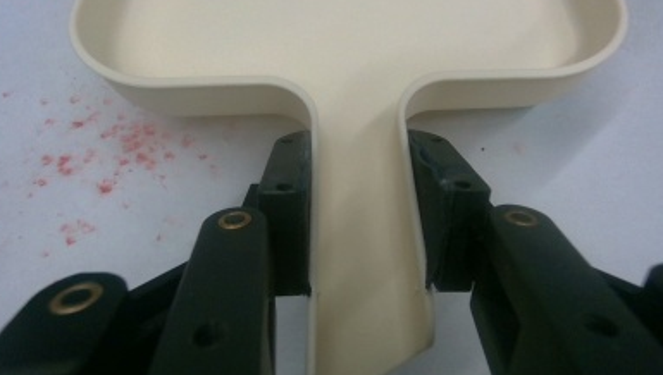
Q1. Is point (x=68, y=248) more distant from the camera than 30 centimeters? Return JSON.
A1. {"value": false}

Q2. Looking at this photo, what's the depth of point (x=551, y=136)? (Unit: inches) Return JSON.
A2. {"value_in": 5.2}

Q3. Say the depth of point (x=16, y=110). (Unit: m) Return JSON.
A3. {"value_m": 0.152}

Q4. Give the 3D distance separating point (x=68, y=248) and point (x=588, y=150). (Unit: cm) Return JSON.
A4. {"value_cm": 18.8}

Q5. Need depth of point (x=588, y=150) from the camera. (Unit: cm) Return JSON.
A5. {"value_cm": 13.0}

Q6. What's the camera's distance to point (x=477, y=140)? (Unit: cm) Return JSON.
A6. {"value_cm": 13.4}

